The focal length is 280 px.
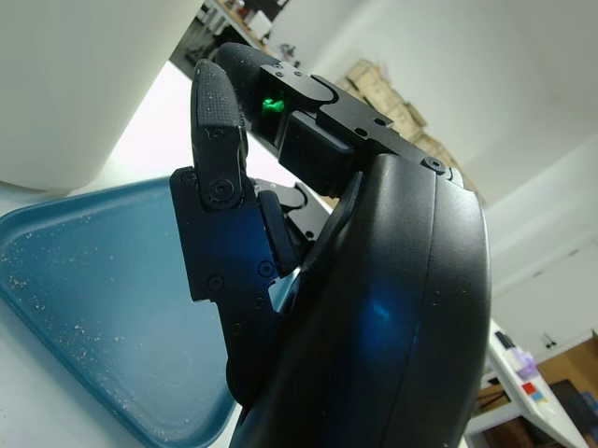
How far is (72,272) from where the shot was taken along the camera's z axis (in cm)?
17.3

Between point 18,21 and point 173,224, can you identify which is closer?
point 18,21

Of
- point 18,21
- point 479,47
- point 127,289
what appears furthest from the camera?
point 479,47

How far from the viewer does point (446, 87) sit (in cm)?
297.5

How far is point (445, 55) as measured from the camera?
112.47 inches

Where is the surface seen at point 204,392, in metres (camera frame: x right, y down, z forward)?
(-0.055, 0.112, 0.181)

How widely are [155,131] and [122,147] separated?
7.6 centimetres

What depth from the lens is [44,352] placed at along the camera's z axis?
14.0 centimetres

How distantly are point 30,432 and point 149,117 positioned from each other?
0.341 metres

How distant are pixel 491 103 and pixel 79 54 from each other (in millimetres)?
3849

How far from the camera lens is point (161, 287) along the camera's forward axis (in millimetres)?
210

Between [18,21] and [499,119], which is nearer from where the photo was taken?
[18,21]

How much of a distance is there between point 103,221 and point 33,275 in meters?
0.062

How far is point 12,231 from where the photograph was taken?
161mm

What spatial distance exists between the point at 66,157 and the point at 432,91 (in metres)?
3.552

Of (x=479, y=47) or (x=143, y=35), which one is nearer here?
(x=143, y=35)

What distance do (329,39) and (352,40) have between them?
9.45 inches

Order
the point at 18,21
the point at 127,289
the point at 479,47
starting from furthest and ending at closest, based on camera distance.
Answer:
the point at 479,47 → the point at 127,289 → the point at 18,21

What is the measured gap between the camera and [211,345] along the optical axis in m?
0.206

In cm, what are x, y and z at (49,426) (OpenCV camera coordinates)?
(-10.9, 9.4, 12.3)

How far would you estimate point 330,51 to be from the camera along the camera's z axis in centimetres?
295.2

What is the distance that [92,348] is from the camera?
155 mm

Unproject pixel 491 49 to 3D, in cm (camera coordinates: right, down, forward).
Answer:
(205.4, -172.2, 278.9)
